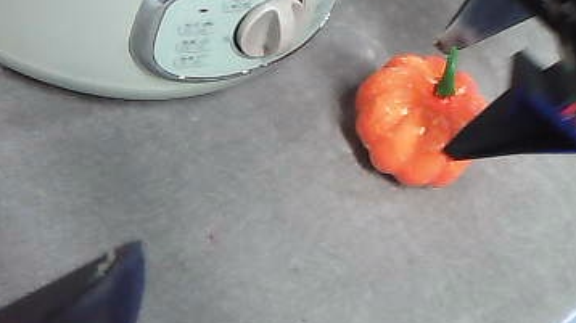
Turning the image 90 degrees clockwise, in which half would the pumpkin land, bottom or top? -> Bottom
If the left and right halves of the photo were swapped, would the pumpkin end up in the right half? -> No
